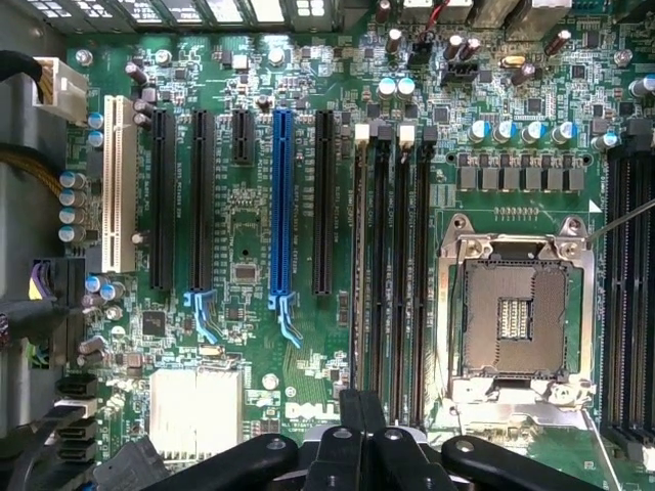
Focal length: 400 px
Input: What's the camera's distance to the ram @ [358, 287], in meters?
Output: Maybe 0.20 m.
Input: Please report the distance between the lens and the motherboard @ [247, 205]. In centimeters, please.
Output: The camera is 21 cm from the motherboard @ [247, 205].
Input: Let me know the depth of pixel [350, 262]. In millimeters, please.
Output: 203 mm.
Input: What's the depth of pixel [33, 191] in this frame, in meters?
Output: Estimated at 0.20 m.
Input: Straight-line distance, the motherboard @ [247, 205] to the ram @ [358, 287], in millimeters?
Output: I get 71 mm.
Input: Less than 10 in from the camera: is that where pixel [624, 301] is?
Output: yes
